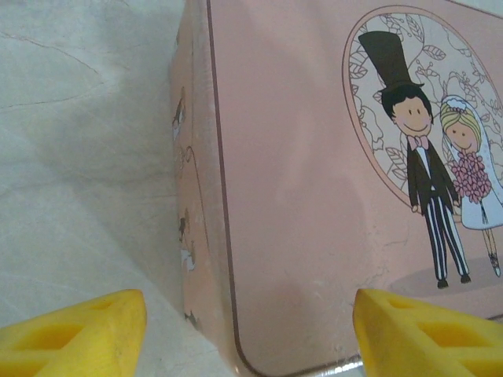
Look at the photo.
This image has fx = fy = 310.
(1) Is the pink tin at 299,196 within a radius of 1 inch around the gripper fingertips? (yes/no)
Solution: No.
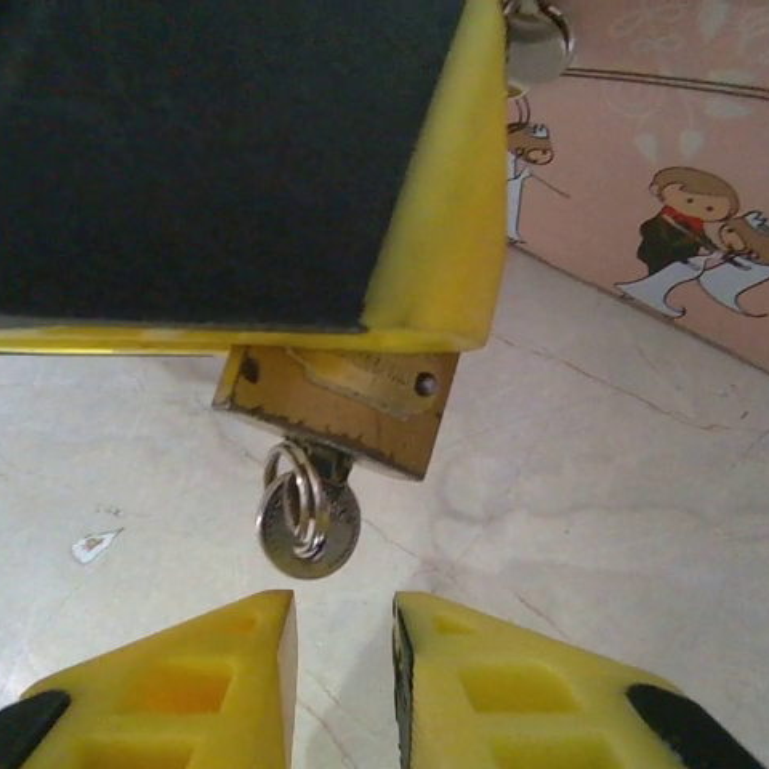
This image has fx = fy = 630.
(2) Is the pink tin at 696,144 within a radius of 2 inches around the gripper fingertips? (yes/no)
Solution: No.
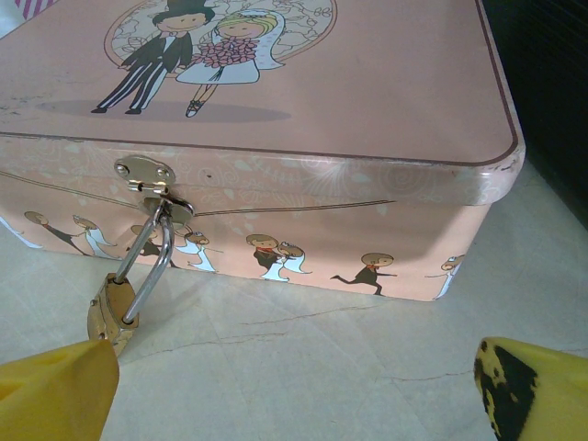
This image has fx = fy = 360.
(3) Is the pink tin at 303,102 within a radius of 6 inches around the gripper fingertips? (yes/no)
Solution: Yes.
